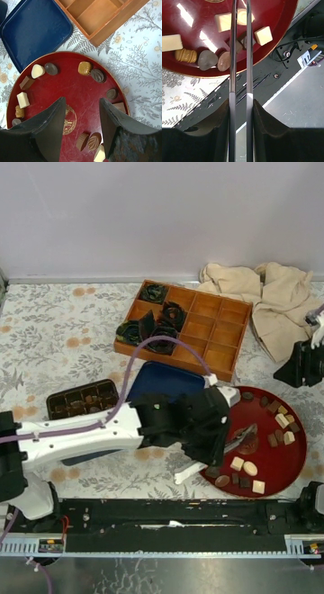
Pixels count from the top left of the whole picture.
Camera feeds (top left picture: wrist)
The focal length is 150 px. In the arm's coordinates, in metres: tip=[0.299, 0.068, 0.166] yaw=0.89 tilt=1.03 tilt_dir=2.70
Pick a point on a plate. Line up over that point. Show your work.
Plate: at (80, 91)
Where the gripper would land: (112, 99)
Offset right in the picture ≈ -0.069 m
Offset up in the picture ≈ 0.019 m
Picture right, in the arm's axes = (cos(yaw), sin(yaw)) = (cos(0.89), sin(0.89)) = (0.629, 0.777)
Picture up, in the arm's axes = (-sin(yaw), cos(yaw)) = (-0.777, 0.629)
Move = offset right × picture right + offset up × picture up = -0.069 × (0.629, 0.777) + 0.019 × (-0.777, 0.629) = (-0.058, -0.042) m
New position = tip + move = (0.299, 0.068) + (-0.058, -0.042) = (0.241, 0.026) m
Length of the move = √((-0.058)² + (-0.042)²) = 0.072 m
Already lined up (within 0.02 m)? 0.072 ≥ 0.02, so no
